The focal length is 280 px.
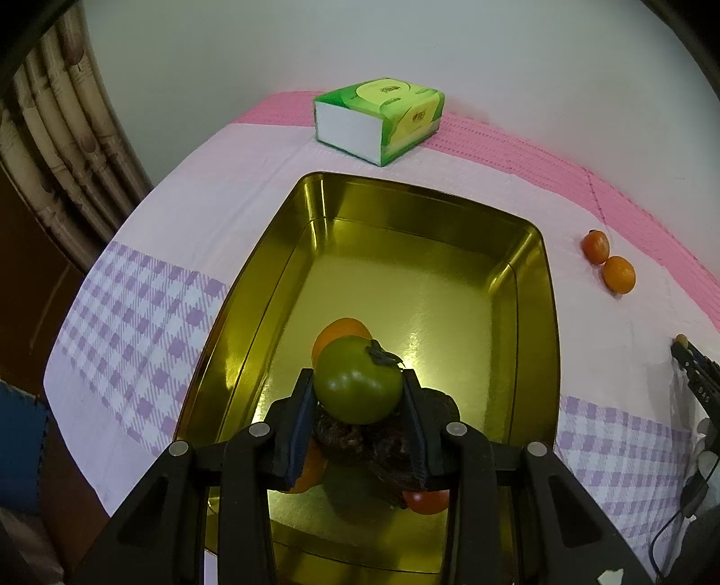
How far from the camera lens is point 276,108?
1.134ft

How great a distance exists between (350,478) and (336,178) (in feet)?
0.622

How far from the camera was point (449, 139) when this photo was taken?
298mm

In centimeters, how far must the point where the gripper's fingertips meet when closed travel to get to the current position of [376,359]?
3.5

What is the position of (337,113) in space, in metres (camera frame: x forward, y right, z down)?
(0.233, -0.021, -0.196)

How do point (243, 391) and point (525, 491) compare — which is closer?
point (525, 491)

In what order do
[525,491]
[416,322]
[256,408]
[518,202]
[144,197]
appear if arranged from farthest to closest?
1. [144,197]
2. [518,202]
3. [416,322]
4. [256,408]
5. [525,491]

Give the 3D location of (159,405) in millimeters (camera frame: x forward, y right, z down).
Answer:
(145, -137, 68)

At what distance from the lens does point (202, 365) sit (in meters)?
0.114

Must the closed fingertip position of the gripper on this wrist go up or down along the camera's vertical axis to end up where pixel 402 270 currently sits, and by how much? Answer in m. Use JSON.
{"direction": "up", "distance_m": 0.060}

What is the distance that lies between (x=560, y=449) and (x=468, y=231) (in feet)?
0.564

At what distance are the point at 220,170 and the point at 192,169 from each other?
0.168 feet

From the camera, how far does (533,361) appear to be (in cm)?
14.1

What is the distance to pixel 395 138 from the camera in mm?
237

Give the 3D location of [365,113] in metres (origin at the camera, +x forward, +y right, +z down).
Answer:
(0.215, 0.006, -0.181)

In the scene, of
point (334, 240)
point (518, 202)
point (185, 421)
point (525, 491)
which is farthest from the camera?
point (518, 202)

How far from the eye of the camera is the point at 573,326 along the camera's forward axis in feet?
0.577

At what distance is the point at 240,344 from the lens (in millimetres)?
149

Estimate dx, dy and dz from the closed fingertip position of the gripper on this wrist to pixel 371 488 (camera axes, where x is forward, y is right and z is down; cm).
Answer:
(-0.1, 0.8, 6.6)

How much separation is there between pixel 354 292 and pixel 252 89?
508mm

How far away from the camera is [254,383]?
15.6 centimetres

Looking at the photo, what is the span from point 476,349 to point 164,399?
214 mm

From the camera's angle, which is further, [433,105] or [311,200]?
[433,105]

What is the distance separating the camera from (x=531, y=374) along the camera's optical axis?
0.456 feet

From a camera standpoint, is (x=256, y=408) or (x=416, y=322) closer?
(x=256, y=408)

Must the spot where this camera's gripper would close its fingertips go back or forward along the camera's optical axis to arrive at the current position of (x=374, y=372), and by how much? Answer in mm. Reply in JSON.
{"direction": "back", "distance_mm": 34}

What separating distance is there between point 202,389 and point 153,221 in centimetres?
22.5
